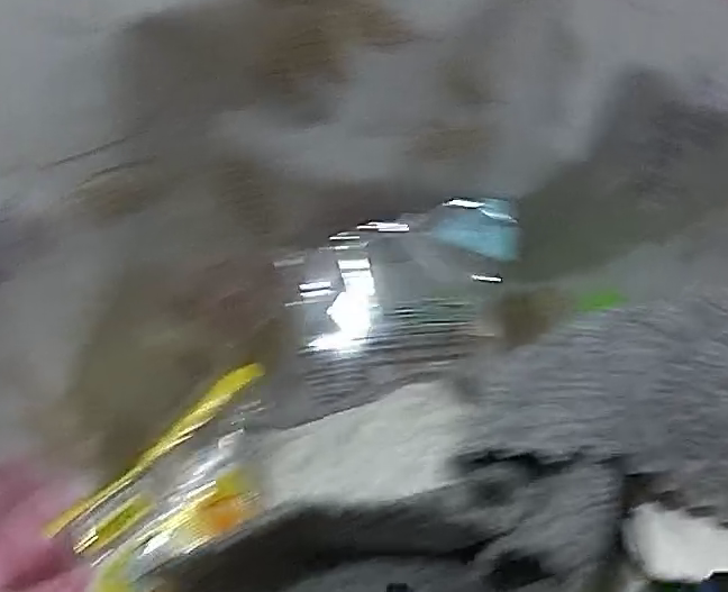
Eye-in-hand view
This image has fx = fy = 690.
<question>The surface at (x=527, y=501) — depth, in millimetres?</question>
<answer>164 millimetres</answer>
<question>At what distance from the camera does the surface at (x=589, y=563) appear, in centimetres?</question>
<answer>15.8 centimetres</answer>
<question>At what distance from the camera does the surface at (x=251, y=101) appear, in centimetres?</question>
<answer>25.4 centimetres</answer>
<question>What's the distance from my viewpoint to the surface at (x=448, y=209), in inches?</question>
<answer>11.6 inches</answer>
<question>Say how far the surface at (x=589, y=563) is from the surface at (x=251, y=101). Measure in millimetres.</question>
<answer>197 millimetres</answer>
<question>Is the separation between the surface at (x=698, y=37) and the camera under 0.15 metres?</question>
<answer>No</answer>
